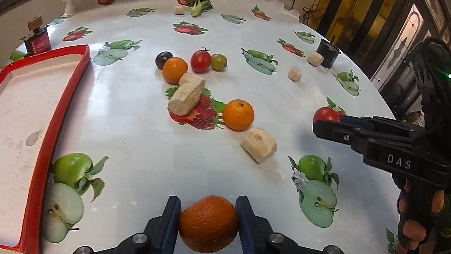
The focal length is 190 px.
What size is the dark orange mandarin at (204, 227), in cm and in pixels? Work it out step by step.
Real size ≈ 3.6 cm
Opposite edges: (182, 240), (236, 210)
Size in pixels = √((236 − 182)² + (240 − 210)²) = 62 px
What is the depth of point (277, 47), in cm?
39.9
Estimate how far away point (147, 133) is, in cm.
19.5
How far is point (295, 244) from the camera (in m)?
0.072
